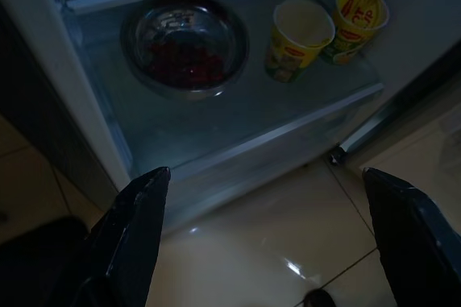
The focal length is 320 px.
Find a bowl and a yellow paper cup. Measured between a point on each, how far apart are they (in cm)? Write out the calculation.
Bowl: pixel (184, 42), depth: about 46.9 cm
Yellow paper cup: pixel (304, 29), depth: about 48.4 cm
Gap across the image: about 17.9 cm
Depth gap = 48.4 - 46.9 = 1.5 cm
Distance = sqrt(gap across the image^2 + depth gap^2) = sqrt(17.9^2 + 1.5^2) = 18.0 cm
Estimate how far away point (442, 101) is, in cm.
49.0
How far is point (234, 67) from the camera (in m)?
0.455
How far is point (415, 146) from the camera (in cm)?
57.7
